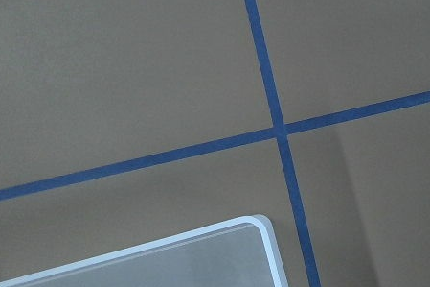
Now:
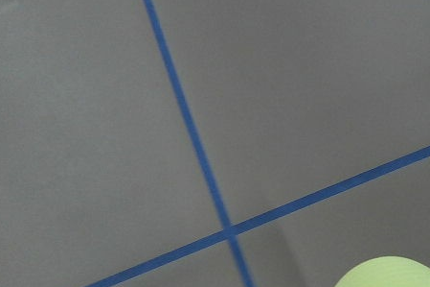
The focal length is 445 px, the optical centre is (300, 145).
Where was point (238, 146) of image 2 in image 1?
[301, 36]
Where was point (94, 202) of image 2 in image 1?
[123, 72]
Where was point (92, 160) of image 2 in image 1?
[123, 23]
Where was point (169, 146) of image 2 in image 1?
[219, 22]
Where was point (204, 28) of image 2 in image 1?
out of view
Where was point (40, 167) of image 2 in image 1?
[58, 20]
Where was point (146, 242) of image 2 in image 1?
[182, 127]
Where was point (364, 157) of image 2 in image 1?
out of view
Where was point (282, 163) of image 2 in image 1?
[348, 64]
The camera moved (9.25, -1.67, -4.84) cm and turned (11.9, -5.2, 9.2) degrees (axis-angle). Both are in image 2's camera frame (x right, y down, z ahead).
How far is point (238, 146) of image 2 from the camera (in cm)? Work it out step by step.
Match in image 1: (301, 36)
Lens distortion: small
Corrected for the turn = (301, 36) rotated by (-11.9, 5.2, -9.2) degrees = (331, 128)
Shift in x = 331 - 238 = 93 px
Pixels from centre = 331 - 300 = 31 px
Depth = (focal length * move right - pixels from centre * move ahead) / shift = (445 * 9.25 - 31 * (-4.84)) / 93 = (4116.25 - (-150.04)) / 93 = 4266.29 / 93 = 45.9 cm
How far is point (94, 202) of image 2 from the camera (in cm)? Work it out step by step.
Match in image 1: (123, 72)
Lens distortion: small
Corrected for the turn = (123, 72) rotated by (-11.9, 5.2, -9.2) degrees = (167, 190)
Shift in x = 167 - 94 = 73 px
Pixels from centre = 167 - 300 = -133 px
Depth = (focal length * move right - pixels from centre * move ahead) / shift = (445 * 9.25 - (-133) * (-4.84)) / 73 = (4116.25 - 643.72) / 73 = 3472.53 / 73 = 47.6 cm
